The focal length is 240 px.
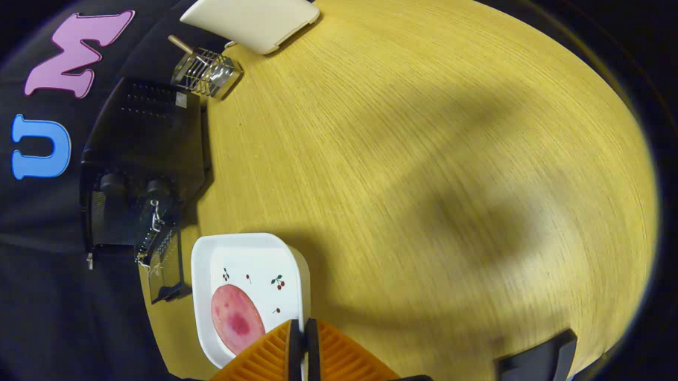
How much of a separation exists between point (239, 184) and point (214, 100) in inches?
8.92

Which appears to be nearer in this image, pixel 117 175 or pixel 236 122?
pixel 117 175

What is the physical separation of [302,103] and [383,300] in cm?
20.6

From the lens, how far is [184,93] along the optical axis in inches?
14.92

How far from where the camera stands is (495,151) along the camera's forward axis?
0.403 ft

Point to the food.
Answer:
(236,317)

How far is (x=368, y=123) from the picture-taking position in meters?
0.18

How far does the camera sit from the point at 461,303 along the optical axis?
0.12m

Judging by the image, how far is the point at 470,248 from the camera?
123 mm

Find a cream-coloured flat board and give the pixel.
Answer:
(252, 10)

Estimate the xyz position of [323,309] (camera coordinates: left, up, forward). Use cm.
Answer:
(1.0, -10.8, 17.1)

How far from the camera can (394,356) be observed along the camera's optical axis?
133mm

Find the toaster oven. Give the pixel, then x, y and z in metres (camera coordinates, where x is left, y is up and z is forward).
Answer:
(144, 170), at (0.232, 0.039, 0.228)

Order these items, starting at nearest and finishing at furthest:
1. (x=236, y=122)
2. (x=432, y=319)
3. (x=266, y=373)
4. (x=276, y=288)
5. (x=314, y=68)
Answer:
(x=266, y=373) < (x=432, y=319) < (x=276, y=288) < (x=314, y=68) < (x=236, y=122)

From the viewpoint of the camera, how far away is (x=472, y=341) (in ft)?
0.35

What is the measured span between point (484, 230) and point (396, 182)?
6.6 centimetres

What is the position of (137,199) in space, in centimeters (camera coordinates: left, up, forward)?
(26.9, -0.2, 24.8)

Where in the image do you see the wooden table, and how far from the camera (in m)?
(420, 170), 0.150 m

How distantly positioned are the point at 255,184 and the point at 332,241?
11.6 cm

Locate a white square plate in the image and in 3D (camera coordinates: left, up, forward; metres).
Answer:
(271,259), at (0.050, -0.058, 0.170)

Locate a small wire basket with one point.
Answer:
[206, 71]

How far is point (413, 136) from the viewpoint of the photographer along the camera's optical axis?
156 millimetres

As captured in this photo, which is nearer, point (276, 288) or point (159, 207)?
point (276, 288)
